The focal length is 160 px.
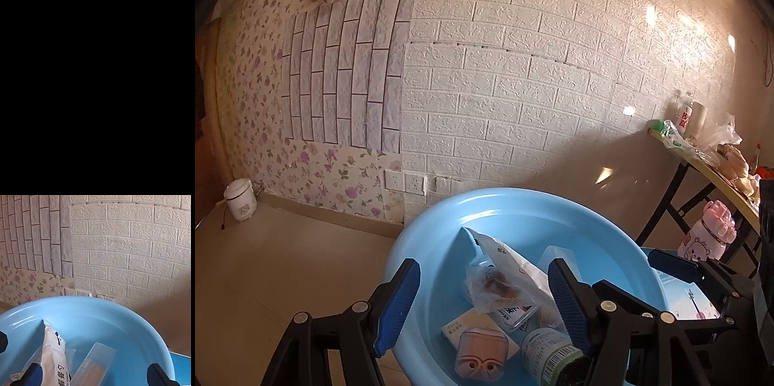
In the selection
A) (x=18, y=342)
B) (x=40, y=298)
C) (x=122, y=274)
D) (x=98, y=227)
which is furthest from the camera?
(x=40, y=298)

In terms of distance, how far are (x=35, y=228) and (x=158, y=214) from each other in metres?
0.659

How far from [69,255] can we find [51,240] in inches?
5.57

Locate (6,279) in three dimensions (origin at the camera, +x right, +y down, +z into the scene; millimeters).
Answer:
(-744, -120, 1174)

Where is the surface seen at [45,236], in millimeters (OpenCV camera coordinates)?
(-275, -315, 822)

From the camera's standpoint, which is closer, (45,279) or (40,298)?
(45,279)

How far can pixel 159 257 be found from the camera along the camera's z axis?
0.620 m

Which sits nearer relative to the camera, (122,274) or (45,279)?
(122,274)

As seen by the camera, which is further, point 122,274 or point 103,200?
point 122,274

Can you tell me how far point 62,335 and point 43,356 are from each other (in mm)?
101

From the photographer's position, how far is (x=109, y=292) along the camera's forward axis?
0.809 m

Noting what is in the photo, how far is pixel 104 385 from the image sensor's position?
0.641ft

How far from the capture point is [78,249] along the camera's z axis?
2.560 ft

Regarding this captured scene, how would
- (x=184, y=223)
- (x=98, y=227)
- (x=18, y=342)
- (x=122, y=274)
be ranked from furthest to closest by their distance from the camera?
(x=122, y=274) > (x=98, y=227) > (x=184, y=223) > (x=18, y=342)

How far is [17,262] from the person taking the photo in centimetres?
102.0

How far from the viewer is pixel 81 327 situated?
0.250 metres

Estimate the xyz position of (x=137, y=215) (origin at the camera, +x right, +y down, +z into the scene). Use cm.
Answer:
(17.0, -32.2, 58.3)

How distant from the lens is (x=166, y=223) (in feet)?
1.788

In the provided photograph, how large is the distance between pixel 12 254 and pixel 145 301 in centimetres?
94.9

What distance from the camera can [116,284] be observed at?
770mm

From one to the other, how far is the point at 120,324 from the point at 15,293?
121.4 cm

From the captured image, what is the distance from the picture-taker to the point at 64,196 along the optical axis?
66.8cm

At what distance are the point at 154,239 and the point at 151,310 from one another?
13.61 inches
